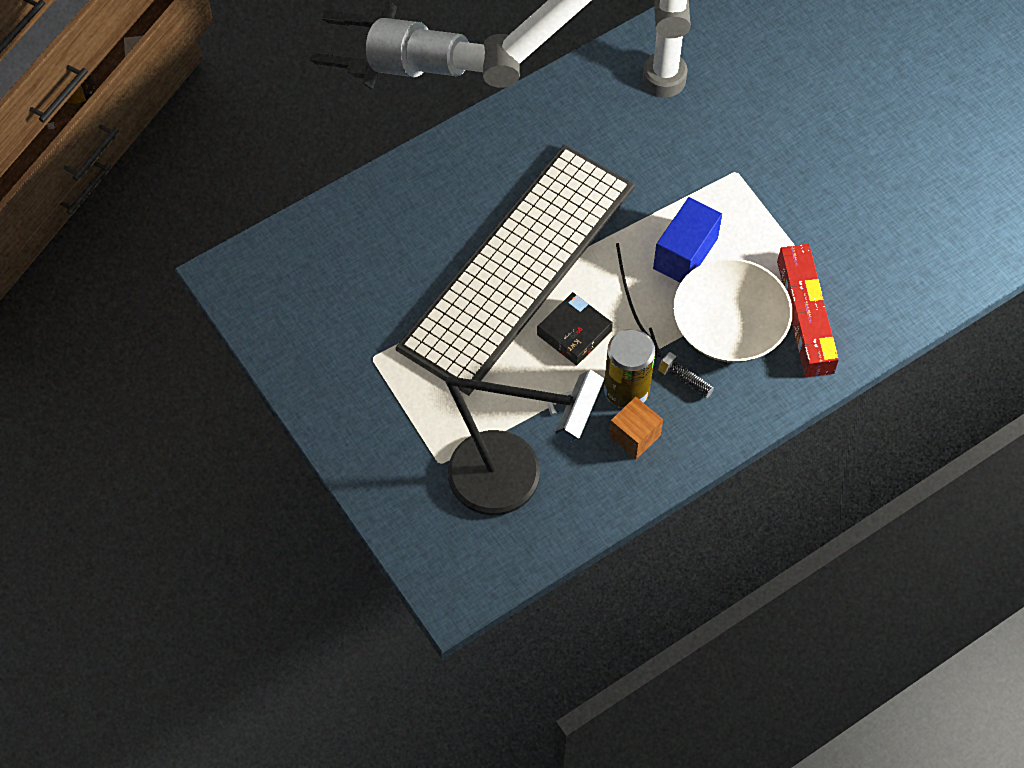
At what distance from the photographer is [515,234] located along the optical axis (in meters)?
2.865

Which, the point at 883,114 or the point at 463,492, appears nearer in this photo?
the point at 463,492

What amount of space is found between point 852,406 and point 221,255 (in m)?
1.204

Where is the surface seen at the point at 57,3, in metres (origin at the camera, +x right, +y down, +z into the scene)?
(-0.817, -0.684, 3.455)

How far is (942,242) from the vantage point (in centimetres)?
287.8

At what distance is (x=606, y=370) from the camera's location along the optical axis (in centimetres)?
269.3

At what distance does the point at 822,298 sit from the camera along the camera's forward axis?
2.781 metres

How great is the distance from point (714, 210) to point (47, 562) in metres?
1.310

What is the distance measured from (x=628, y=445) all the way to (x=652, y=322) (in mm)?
215

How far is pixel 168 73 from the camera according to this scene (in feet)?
11.694

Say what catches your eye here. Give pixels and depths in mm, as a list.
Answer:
- block (687, 239): 2794 mm
- can (628, 367): 2638 mm

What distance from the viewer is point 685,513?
3329 mm

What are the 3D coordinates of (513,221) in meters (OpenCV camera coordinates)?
(0.002, -0.243, 2.872)

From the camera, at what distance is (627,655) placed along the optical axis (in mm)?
3208

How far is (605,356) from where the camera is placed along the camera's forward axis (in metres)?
2.784

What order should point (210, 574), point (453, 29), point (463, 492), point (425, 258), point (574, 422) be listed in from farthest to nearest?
point (453, 29), point (210, 574), point (425, 258), point (463, 492), point (574, 422)

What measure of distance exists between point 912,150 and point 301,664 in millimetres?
1293

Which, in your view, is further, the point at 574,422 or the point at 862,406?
the point at 862,406
